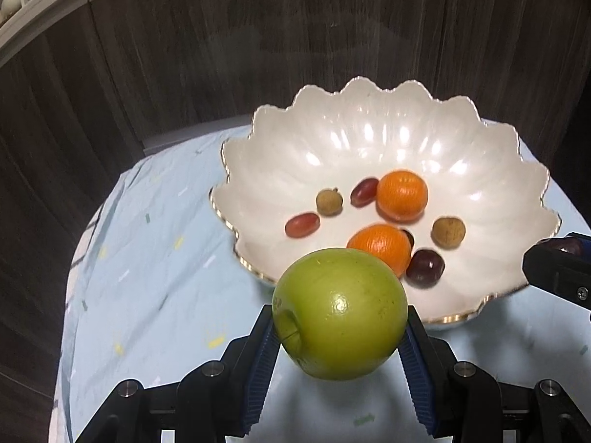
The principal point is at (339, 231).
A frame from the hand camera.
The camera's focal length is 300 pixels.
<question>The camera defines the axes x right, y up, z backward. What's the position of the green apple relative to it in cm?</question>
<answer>0.1, -1.9, -8.7</answer>
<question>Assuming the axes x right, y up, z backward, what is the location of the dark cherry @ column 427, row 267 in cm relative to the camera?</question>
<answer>6.5, -2.2, -21.2</answer>
